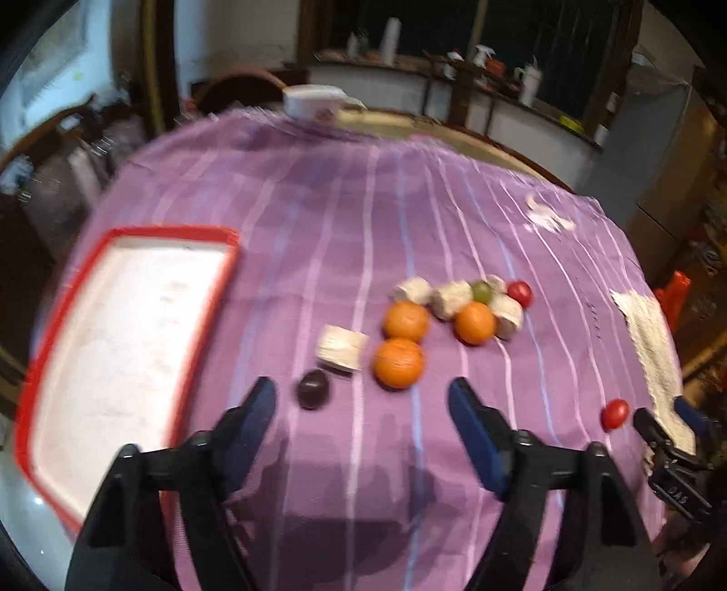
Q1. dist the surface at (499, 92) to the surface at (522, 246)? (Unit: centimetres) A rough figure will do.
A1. Estimated: 138 centimetres.

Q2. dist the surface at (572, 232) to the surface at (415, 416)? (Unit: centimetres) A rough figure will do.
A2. Estimated: 44 centimetres.

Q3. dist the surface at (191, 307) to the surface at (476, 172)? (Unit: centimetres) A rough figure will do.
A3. Estimated: 49 centimetres.

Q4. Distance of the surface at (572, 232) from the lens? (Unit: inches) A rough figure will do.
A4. Maybe 15 inches.

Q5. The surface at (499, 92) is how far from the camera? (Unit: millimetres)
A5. The surface at (499, 92) sits about 1039 millimetres away.

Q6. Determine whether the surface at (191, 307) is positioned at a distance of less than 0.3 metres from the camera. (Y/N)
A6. Y

